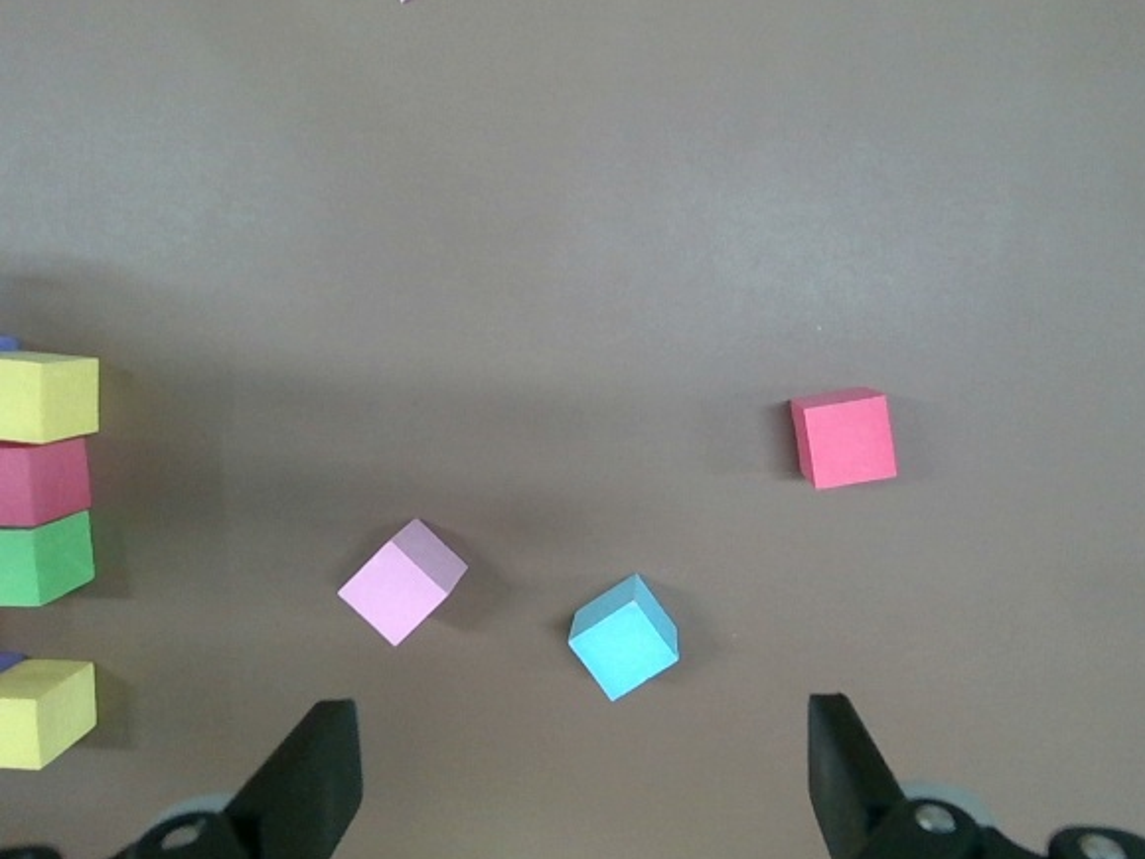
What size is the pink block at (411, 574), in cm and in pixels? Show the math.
Real span ≈ 7.8 cm
Edge pixels: (367, 619), (442, 544)
Apparent span = sqrt((442 - 367)^2 + (619 - 544)^2) = 106 px
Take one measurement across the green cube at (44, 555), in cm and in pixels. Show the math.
Real span ≈ 6.1 cm
Edge pixels: (42, 525), (49, 602)
Apparent span = sqrt((49 - 42)^2 + (602 - 525)^2) = 77 px
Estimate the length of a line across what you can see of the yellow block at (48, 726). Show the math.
Real span ≈ 8.2 cm
Edge pixels: (48, 660), (48, 763)
Apparent span = 763 - 660 = 103 px
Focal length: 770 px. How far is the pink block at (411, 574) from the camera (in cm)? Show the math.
Distance = focal length * real span / apparent span = 770 * 7.8 / 106 = 56.7 cm
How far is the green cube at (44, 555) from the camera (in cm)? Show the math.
Distance = focal length * real span / apparent span = 770 * 6.1 / 77 = 61.0 cm
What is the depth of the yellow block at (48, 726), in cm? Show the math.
Distance = focal length * real span / apparent span = 770 * 8.2 / 103 = 61.3 cm
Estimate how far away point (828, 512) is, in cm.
61.1
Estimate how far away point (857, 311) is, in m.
0.587
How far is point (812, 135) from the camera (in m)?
0.568
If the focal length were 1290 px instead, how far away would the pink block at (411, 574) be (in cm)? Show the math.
Distance = focal length * real span / apparent span = 1290 * 7.8 / 106 = 94.9 cm
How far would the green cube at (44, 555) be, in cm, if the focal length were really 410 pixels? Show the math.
Distance = focal length * real span / apparent span = 410 * 6.1 / 77 = 32.5 cm
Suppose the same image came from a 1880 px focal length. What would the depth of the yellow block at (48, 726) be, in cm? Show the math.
Distance = focal length * real span / apparent span = 1880 * 8.2 / 103 = 149.7 cm
